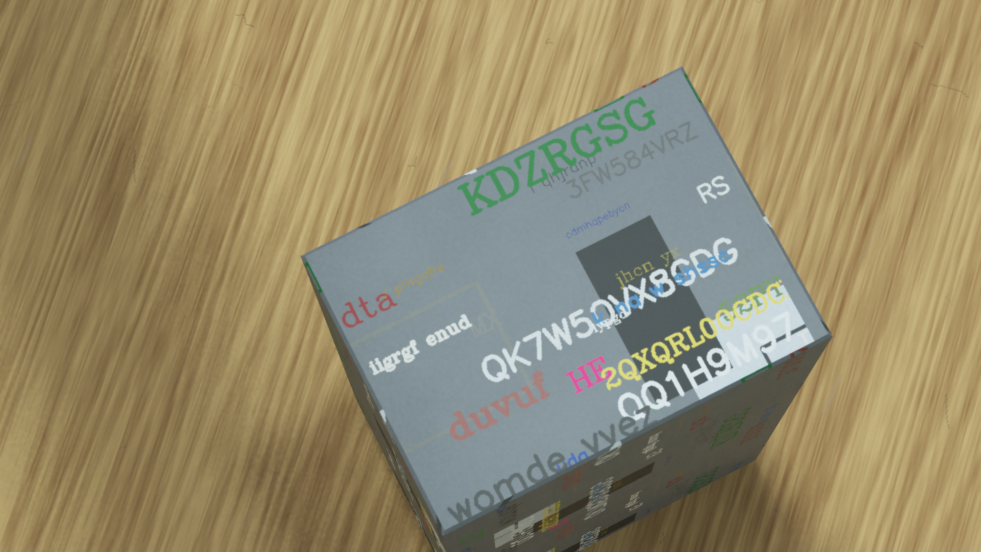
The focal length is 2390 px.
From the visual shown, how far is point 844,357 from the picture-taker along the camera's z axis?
66.8 centimetres

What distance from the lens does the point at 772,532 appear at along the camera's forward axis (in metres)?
0.657

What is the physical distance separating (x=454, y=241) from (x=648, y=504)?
0.155m

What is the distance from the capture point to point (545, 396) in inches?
19.40

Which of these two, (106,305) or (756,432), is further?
(106,305)

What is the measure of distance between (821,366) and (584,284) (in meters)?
0.186

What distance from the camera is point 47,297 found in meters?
0.675

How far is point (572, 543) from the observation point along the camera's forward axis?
2.064 ft

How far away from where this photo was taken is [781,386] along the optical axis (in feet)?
1.744

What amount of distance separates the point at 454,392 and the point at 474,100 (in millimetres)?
207

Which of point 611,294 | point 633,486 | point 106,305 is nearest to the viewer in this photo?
point 611,294

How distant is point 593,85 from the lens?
68.7cm

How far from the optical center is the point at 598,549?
2.154ft

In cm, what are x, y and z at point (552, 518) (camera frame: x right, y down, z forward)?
(1.4, 5.6, 55.4)

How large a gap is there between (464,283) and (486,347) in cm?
1.4

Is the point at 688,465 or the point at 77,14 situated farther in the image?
the point at 77,14

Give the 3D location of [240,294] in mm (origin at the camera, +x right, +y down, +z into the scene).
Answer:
(-70, 5, 674)

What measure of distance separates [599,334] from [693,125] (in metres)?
0.049

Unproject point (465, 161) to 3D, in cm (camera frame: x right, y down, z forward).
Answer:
(-0.7, -3.3, 68.2)

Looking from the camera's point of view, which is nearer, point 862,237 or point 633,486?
point 633,486

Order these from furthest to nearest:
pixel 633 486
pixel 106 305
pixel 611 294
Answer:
1. pixel 106 305
2. pixel 633 486
3. pixel 611 294

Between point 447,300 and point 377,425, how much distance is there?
8.4 cm

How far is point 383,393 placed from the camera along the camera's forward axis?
493mm
